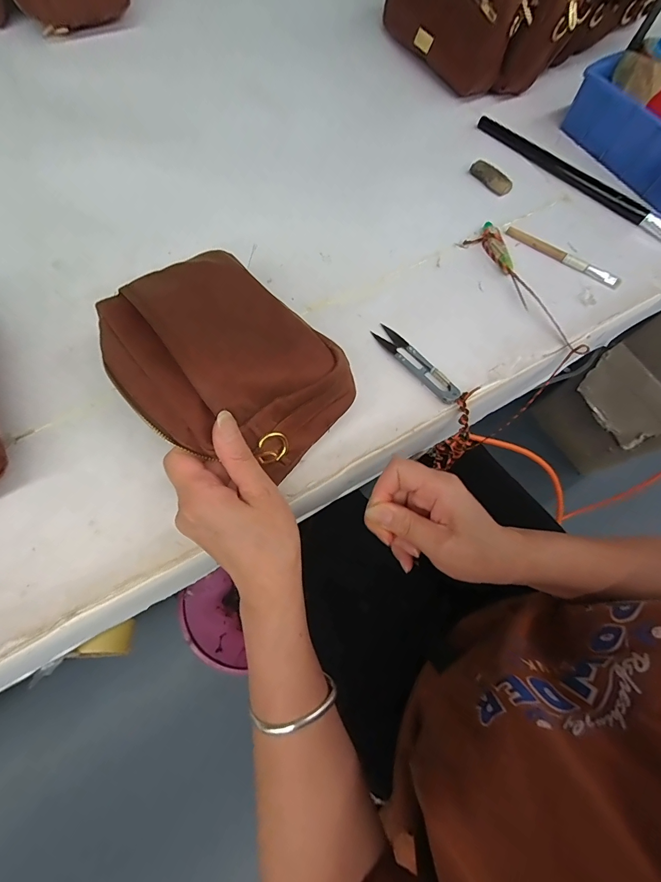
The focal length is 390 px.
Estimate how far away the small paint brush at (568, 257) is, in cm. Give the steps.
Opposite edges: (505, 228), (619, 285)
True size across the view ≈ 13.6 cm
Apparent size = √((619 - 505)² + (285 - 228)²) = 127 px
Depth = focal length · true size / apparent size = 390 · 13.6 / 127 = 41.8 cm
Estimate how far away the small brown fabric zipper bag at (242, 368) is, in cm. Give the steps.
Opposite edges: (120, 287), (310, 448)
True size across the view ≈ 18.6 cm
Apparent size = √((310 - 120)² + (448 - 287)²) = 249 px
Depth = focal length · true size / apparent size = 390 · 18.6 / 249 = 29.1 cm
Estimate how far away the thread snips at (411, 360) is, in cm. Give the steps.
Opposite edges: (380, 325), (460, 398)
True size across the view ≈ 10.1 cm
Apparent size = √((460 - 380)² + (398 - 325)²) = 108 px
Depth = focal length · true size / apparent size = 390 · 10.1 / 108 = 36.5 cm
